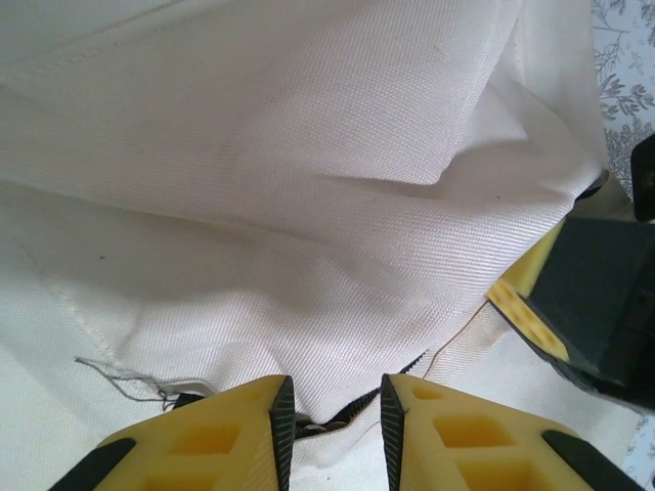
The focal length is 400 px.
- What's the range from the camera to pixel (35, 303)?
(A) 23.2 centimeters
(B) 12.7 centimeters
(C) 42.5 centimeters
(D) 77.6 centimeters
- (B)
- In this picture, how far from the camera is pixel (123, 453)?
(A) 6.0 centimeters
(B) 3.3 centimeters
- (A)
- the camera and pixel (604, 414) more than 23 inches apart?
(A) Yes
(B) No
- (B)
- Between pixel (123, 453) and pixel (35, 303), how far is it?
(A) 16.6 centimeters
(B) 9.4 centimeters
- (B)
